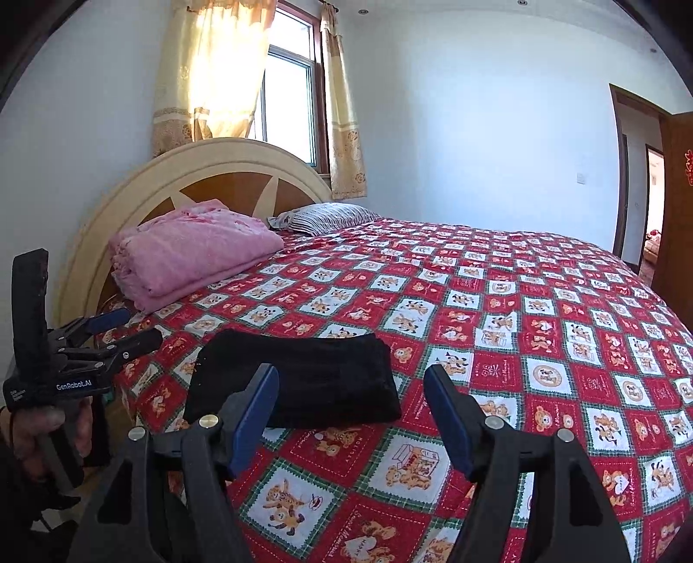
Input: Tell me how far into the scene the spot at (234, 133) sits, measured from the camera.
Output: 1076 millimeters
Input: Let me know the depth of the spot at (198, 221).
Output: 739 millimeters
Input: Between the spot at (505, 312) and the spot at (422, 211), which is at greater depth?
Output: the spot at (422, 211)
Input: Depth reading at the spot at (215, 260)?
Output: 722 millimeters
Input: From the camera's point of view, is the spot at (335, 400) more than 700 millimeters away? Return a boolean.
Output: false
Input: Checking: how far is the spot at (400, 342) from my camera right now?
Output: 446 millimeters
